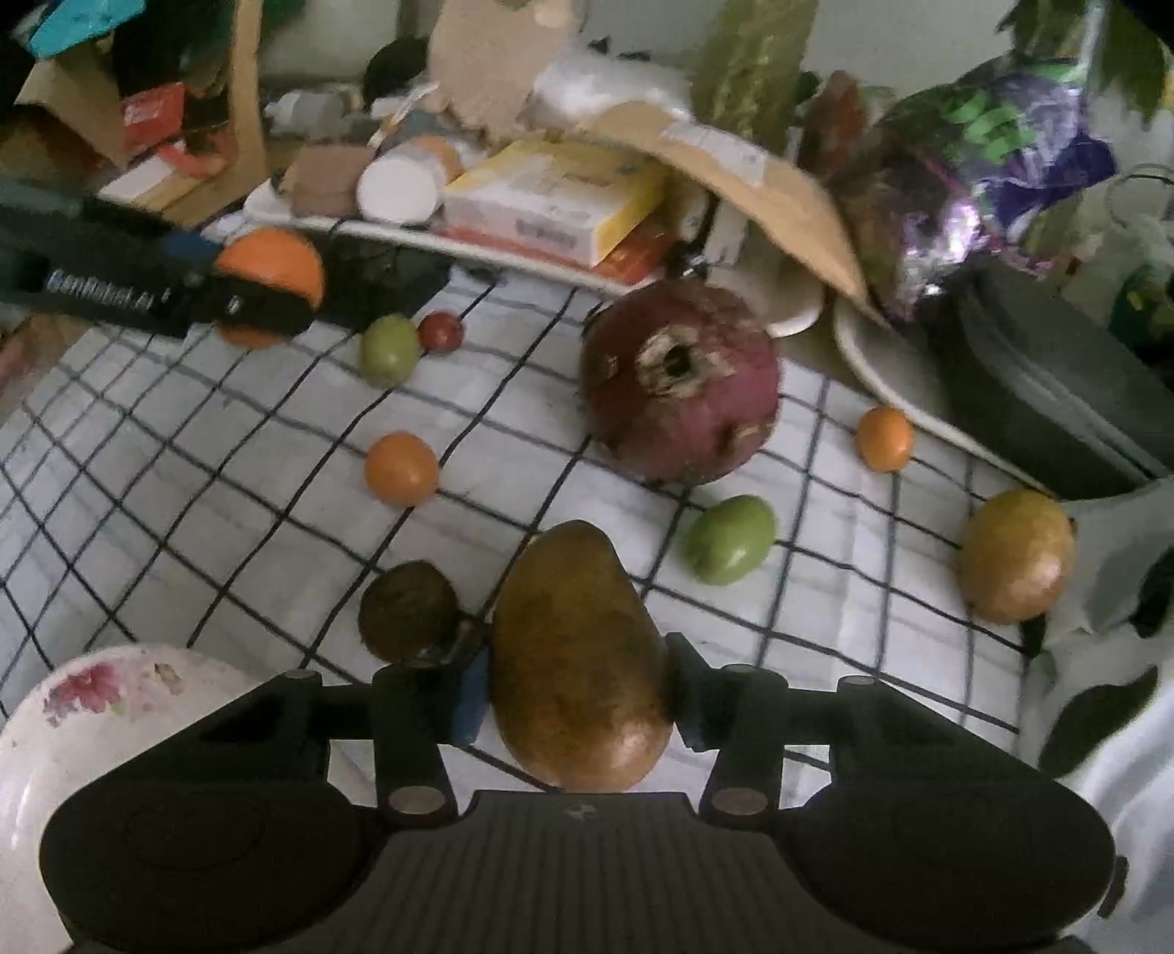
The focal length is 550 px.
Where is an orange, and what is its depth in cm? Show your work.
Pixel: (401, 472)
Edge pixels: (376, 496), (427, 445)
Apparent size = √((427 − 376)² + (496 − 445)²) = 72 px
Physical size ≈ 2.7 cm
Distance from the camera = focal length × physical size / apparent size = 550 × 2.7 / 72 = 20.6 cm
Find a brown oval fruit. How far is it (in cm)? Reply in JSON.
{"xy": [1017, 555], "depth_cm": 16.6}
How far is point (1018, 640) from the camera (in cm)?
18.3
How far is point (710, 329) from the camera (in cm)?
16.5
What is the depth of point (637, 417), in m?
0.176
